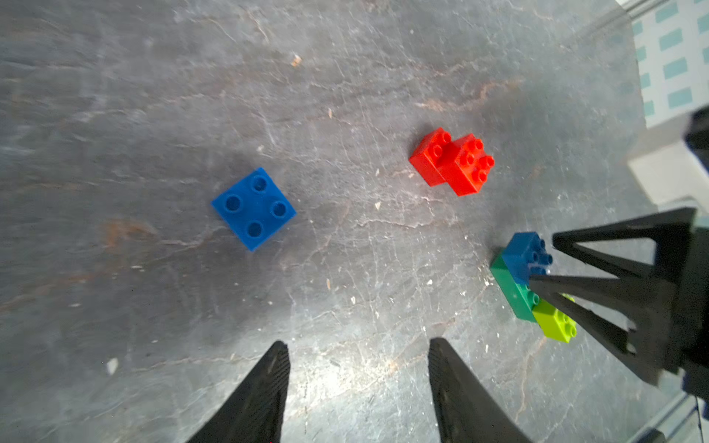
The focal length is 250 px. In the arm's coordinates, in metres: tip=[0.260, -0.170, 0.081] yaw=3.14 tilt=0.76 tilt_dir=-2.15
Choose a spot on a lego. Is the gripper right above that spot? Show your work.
Lego: pixel (254, 208)
Going straight down, the gripper lands at: (304, 316)
Gap right in the image ~ -0.034 m
Gap up in the image ~ 0.060 m
Image right, in the arm's axes = (cos(yaw), sin(yaw)) = (cos(3.14), sin(3.14)) = (-1.000, 0.002)
Image up, in the arm's axes = (-sin(yaw), cos(yaw)) = (-0.002, -1.000)
Move = gap right * image right + gap up * image up = -0.034 * (-1.000, 0.002) + 0.060 * (-0.002, -1.000) = (0.034, -0.060) m
New position = tip + move = (0.260, -0.170) + (0.034, -0.060) = (0.294, -0.230) m
Length of the move = sqrt(0.034**2 + (-0.060)**2) = 0.069 m
Lined up (within 0.02 m)? 0.069 >= 0.02, so no
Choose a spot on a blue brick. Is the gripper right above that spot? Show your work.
Blue brick: pixel (525, 256)
Going straight down, the gripper lands at: (304, 316)
Gap right in the image ~ 0.184 m
Gap up in the image ~ 0.035 m
Image right, in the arm's axes = (cos(yaw), sin(yaw)) = (cos(3.14), sin(3.14)) = (-1.000, 0.002)
Image up, in the arm's axes = (-sin(yaw), cos(yaw)) = (-0.002, -1.000)
Move = gap right * image right + gap up * image up = 0.184 * (-1.000, 0.002) + 0.035 * (-0.002, -1.000) = (-0.184, -0.035) m
New position = tip + move = (0.260, -0.170) + (-0.184, -0.035) = (0.076, -0.205) m
Length of the move = sqrt((-0.184)**2 + (-0.035)**2) = 0.187 m
Lined up (within 0.02 m)? 0.187 >= 0.02, so no
